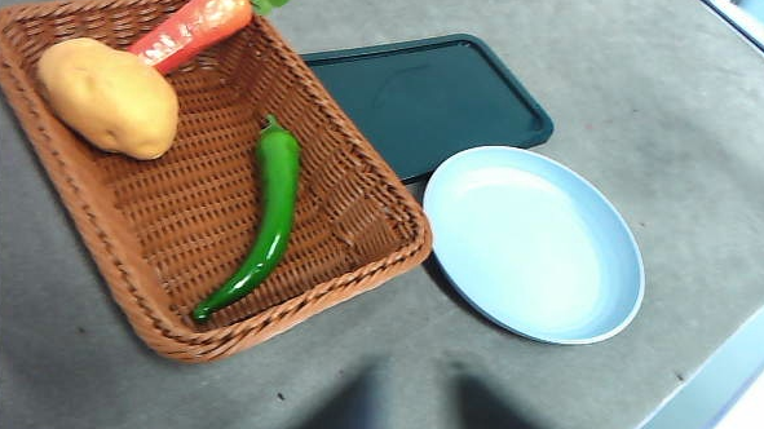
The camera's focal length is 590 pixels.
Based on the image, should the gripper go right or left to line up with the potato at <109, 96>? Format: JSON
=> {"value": "left"}
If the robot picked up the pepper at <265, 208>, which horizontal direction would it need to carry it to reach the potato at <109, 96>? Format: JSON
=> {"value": "left"}
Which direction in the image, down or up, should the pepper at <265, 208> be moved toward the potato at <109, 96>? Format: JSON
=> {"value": "up"}
